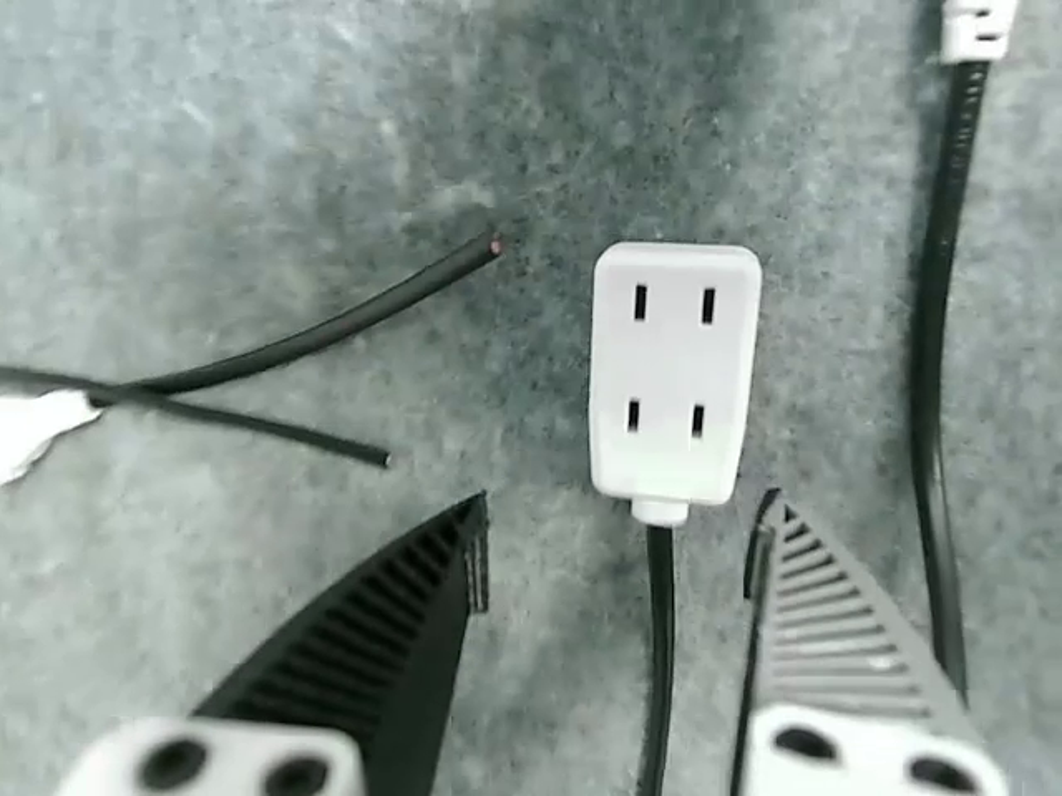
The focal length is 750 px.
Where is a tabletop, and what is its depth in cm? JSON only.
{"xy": [248, 150], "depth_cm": 16.7}
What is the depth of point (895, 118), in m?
0.134
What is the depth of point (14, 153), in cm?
18.5
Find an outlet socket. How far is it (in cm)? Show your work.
Location: (676, 395)
Endpoints: (668, 499), (678, 244)
Size in the image = √((678 - 668)² + (499 - 244)²) = 255 px
Physical size ≈ 4.8 cm
Distance = focal length × physical size / size in the image = 750 × 4.8 / 255 = 14.1 cm
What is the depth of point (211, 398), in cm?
18.8
